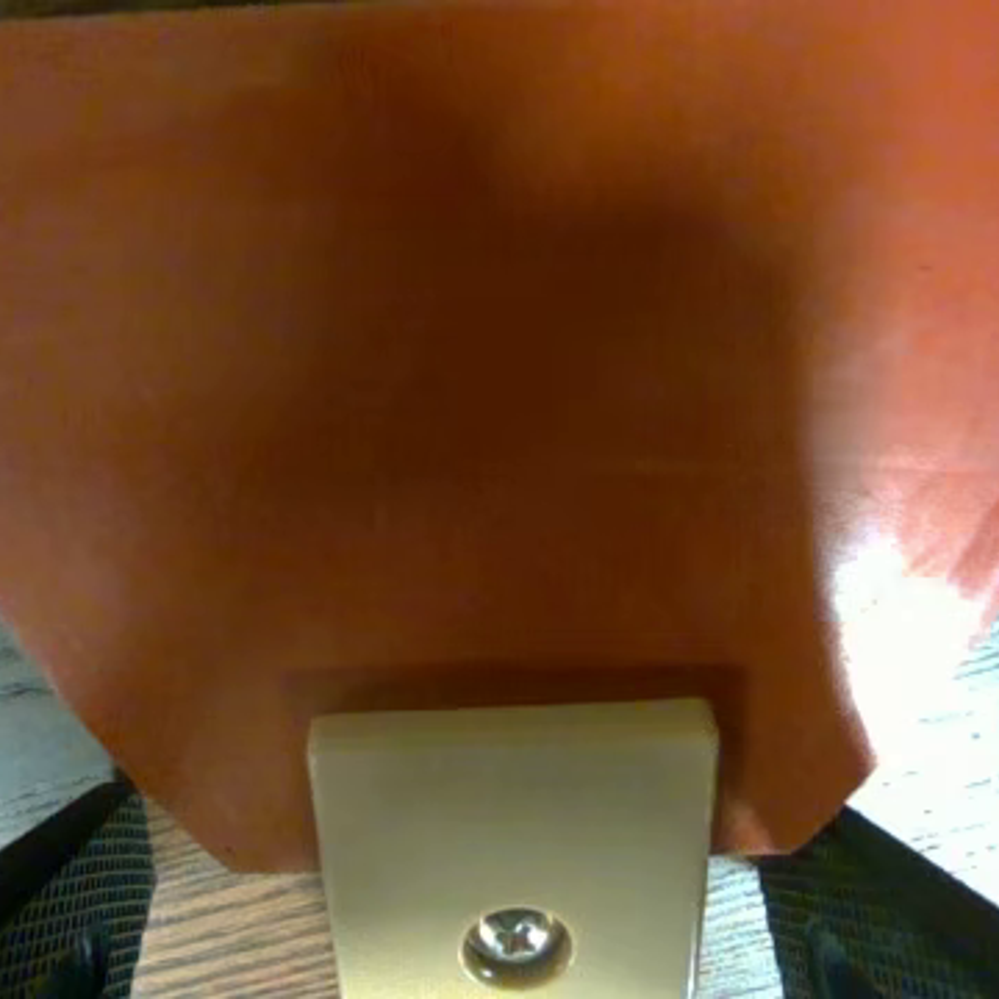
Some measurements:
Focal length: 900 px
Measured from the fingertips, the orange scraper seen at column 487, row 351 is 0.052 m away.
